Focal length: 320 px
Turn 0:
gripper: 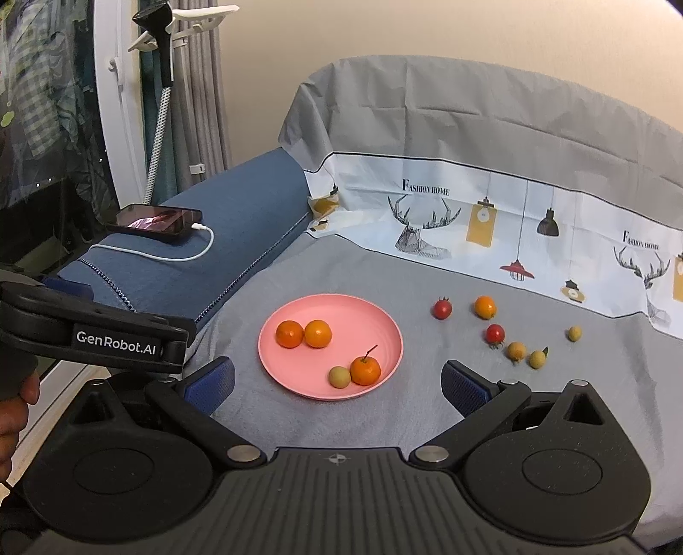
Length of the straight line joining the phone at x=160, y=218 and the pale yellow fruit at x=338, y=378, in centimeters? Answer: 34.7
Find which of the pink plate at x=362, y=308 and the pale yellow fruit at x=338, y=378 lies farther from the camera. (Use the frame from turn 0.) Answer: pink plate
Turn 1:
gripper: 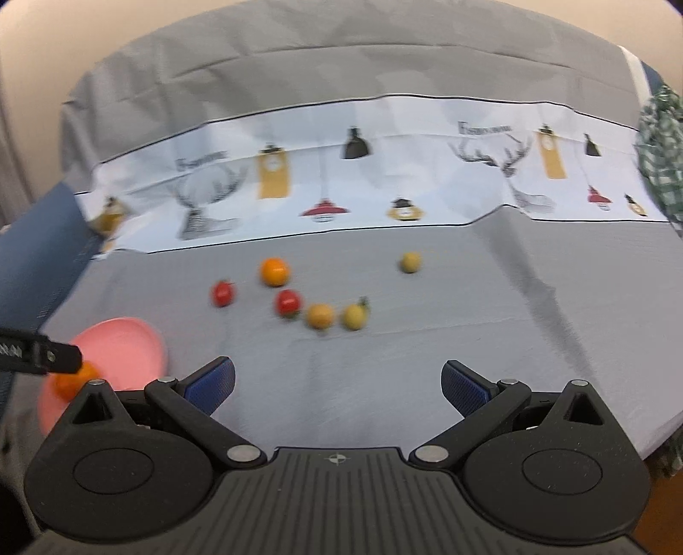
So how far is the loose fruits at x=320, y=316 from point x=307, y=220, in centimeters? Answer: 23.6
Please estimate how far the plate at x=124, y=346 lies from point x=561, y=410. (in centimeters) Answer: 43.0
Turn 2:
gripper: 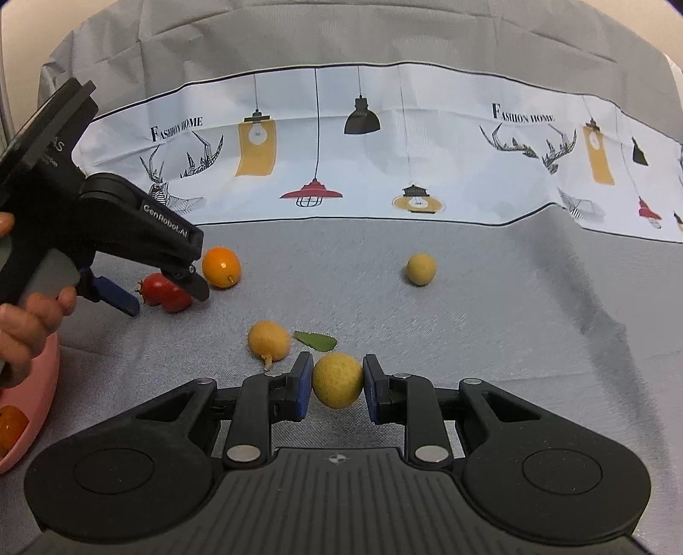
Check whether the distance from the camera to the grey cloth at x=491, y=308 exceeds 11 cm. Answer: yes
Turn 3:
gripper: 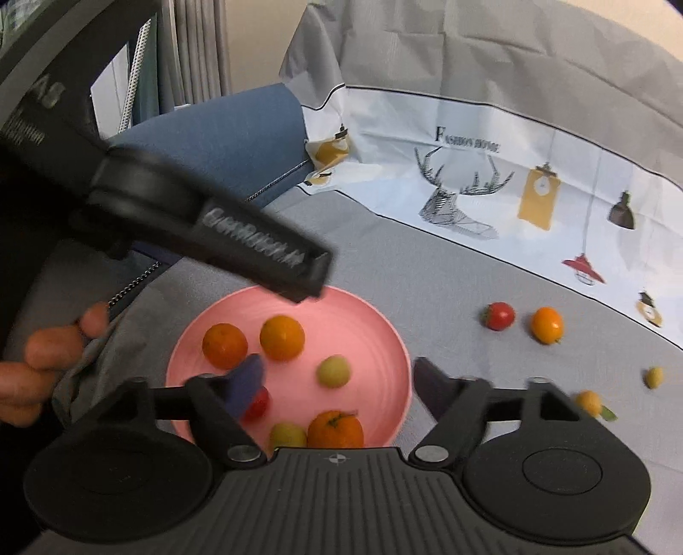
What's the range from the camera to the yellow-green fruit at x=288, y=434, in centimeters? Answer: 20.7
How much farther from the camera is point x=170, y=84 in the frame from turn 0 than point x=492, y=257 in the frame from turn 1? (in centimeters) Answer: 23.3
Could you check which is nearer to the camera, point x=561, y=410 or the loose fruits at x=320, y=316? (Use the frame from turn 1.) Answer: point x=561, y=410
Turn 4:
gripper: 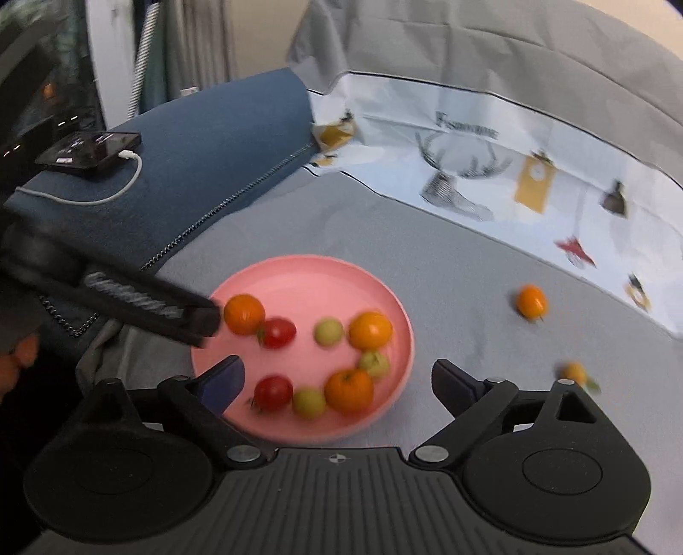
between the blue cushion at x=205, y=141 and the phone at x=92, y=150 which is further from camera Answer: blue cushion
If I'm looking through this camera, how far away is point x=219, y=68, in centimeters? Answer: 78.2
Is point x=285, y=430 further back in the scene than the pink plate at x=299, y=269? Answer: no
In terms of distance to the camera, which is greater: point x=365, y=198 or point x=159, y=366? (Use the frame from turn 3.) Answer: point x=365, y=198
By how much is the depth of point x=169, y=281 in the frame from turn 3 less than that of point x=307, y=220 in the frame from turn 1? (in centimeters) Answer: 21.9
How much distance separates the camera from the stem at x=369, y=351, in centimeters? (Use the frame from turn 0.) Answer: 43.6
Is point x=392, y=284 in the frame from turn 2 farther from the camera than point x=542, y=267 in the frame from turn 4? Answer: no
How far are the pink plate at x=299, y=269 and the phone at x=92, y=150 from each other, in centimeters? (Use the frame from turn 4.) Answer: 27.6
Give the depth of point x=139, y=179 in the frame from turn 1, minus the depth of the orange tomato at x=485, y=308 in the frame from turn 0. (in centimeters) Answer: 8.3
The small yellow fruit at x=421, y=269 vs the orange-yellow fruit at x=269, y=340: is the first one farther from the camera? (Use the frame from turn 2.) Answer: yes
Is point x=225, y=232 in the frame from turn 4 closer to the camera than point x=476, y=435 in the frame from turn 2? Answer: no
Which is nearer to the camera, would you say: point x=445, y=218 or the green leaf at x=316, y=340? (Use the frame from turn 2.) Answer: green leaf at x=316, y=340
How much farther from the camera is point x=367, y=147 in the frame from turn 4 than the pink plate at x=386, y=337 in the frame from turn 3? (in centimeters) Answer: 31.3
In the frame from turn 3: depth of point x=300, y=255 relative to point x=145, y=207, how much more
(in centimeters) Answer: 2.7
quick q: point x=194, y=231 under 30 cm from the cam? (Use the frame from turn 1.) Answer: no
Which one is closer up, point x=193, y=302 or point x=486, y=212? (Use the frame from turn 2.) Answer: point x=193, y=302
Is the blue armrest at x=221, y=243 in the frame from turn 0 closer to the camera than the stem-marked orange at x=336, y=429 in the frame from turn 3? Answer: no
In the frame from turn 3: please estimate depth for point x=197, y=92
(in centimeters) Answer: 74.7
